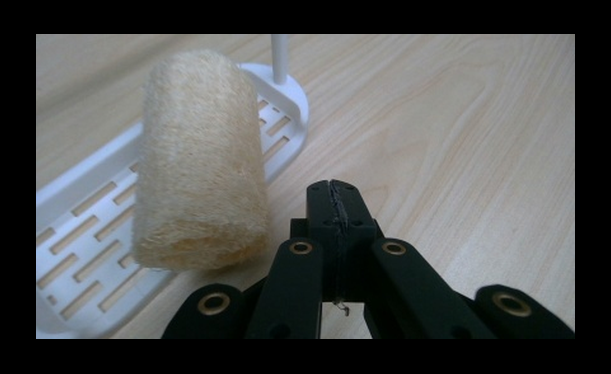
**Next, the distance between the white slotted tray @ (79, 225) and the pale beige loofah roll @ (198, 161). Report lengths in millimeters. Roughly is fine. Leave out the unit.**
81

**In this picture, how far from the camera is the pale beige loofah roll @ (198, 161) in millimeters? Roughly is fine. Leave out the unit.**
92

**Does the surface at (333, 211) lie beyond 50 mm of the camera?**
yep

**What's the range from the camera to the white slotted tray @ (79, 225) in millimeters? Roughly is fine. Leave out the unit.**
127

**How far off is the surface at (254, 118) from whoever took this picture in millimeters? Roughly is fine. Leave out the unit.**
122

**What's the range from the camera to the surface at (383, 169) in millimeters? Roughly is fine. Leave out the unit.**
154

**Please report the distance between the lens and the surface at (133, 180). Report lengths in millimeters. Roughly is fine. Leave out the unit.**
138

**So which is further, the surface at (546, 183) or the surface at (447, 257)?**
surface at (546, 183)

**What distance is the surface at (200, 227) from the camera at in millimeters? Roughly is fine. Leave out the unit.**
88

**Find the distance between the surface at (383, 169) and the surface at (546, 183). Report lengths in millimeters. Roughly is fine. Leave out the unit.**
98

